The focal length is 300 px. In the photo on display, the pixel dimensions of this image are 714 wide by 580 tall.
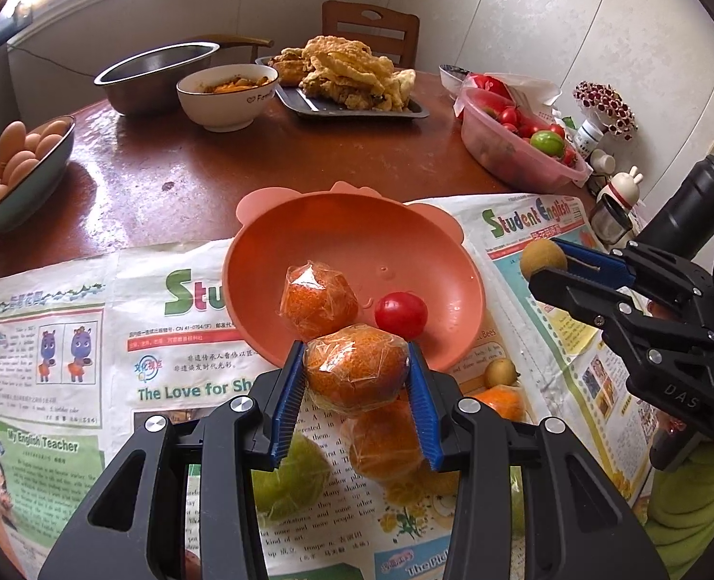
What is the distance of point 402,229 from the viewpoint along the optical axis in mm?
208

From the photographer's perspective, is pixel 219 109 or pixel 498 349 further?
pixel 219 109

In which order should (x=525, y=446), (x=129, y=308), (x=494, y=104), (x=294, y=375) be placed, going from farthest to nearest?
(x=494, y=104) > (x=129, y=308) > (x=294, y=375) > (x=525, y=446)

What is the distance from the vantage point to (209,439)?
0.202ft

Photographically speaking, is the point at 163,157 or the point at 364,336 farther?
the point at 163,157

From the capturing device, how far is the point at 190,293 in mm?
159

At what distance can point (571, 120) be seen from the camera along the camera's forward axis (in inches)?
20.39

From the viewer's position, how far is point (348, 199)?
20.2 cm

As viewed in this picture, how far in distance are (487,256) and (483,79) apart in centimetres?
33.8

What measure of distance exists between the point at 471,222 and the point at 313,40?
32.4 centimetres

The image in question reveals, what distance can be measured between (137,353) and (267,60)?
50.8 centimetres

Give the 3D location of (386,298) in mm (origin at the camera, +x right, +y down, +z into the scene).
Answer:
(16, 5, 165)

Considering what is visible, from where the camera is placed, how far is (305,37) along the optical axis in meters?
0.826

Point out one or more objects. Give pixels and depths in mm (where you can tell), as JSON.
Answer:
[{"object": "plate", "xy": [440, 256], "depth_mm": 201}, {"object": "small brown fruit", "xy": [500, 371], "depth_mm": 159}, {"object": "newspaper", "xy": [91, 357]}, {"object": "green fruit", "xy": [287, 476], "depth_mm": 95}]

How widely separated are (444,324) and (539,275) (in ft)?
0.248

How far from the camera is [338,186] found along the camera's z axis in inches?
8.01

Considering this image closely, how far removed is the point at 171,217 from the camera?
192 millimetres

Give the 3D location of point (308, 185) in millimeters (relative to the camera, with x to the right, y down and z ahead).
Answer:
(-42, -89, 239)
